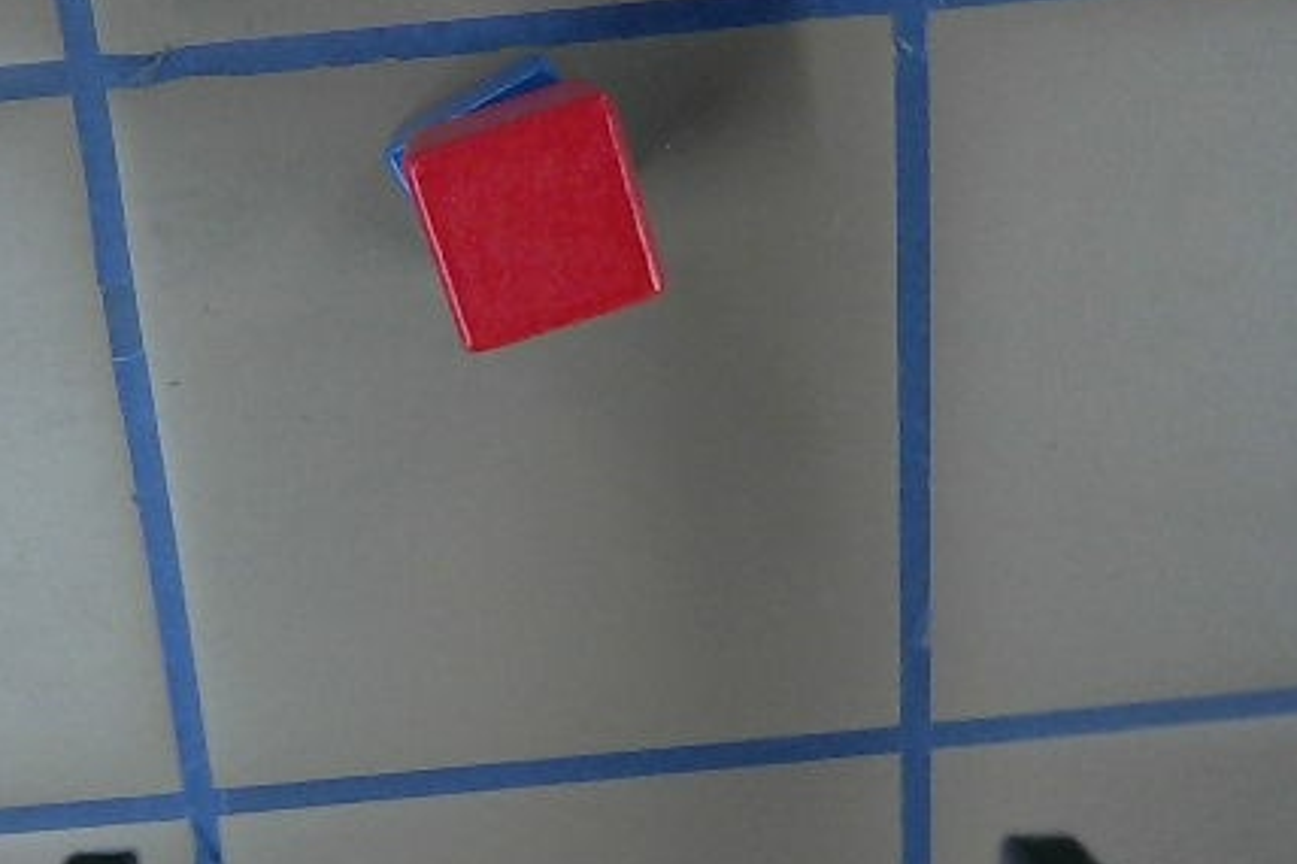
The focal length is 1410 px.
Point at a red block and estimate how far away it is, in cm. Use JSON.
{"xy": [522, 186], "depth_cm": 31.8}
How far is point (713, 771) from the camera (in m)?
0.47
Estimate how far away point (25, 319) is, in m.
0.42
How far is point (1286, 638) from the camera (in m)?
0.46
